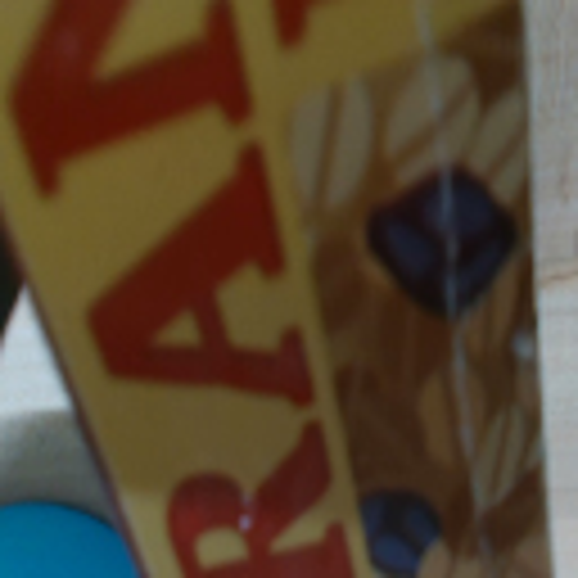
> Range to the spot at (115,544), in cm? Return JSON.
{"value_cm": 18.9}
